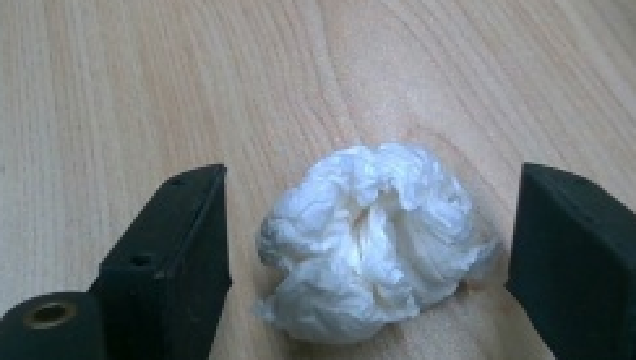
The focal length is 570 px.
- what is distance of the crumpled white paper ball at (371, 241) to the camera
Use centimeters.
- About 10.1 cm
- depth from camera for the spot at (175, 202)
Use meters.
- About 0.084 m
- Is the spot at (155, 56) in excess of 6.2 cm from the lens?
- Yep
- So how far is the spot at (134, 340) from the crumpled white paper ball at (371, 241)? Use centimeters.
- About 4.6 cm
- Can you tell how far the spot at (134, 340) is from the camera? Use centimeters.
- About 6.9 cm
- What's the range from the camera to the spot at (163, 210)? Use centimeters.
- About 8.2 cm
